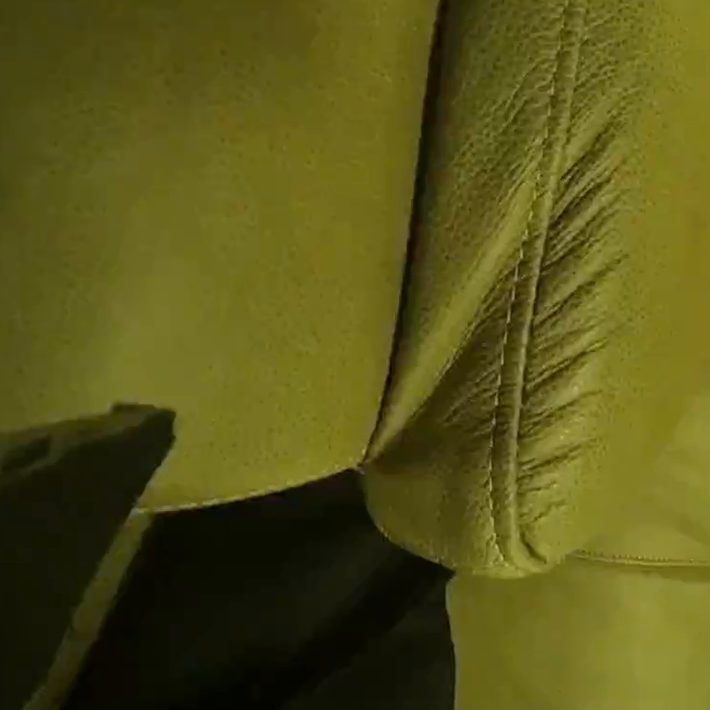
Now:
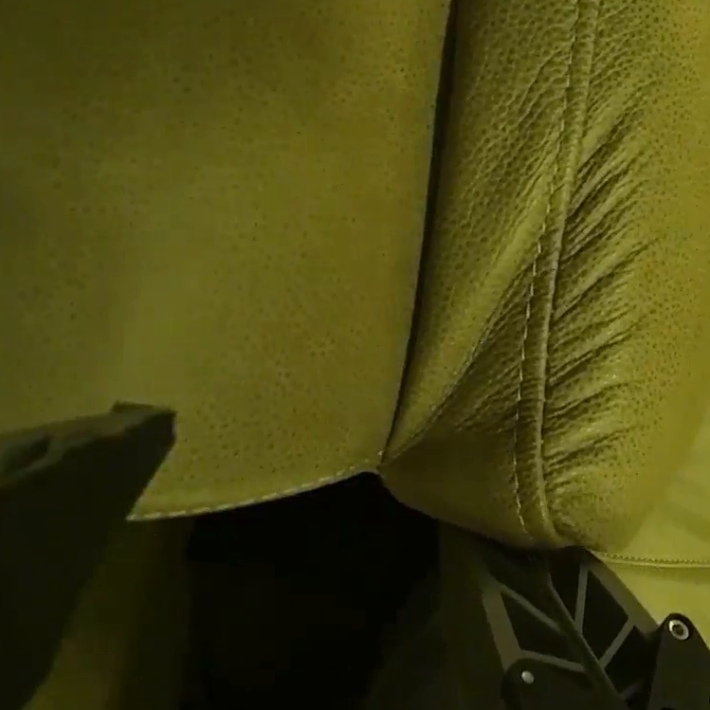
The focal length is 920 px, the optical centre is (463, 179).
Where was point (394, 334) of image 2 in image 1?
[381, 334]
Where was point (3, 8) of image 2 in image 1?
out of view
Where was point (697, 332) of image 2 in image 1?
[680, 333]
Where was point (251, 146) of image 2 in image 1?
[240, 148]
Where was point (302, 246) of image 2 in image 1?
[290, 247]
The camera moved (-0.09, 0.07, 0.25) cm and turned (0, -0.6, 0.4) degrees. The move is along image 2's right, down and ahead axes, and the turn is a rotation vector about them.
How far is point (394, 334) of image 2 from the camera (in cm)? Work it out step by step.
Same point in image 1: (381, 334)
Lens distortion: small
With the camera's turn undone = (381, 334) rotated by (0, 0.6, -0.4) degrees = (392, 334)
Shift in x = 392 - 394 = -2 px, too small to triangulate
Depth by eye ≈ 20.6 cm
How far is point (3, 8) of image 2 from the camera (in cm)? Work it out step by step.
Same point in image 1: out of view, so can't triangulate
Depth by eye ≈ 15.0 cm
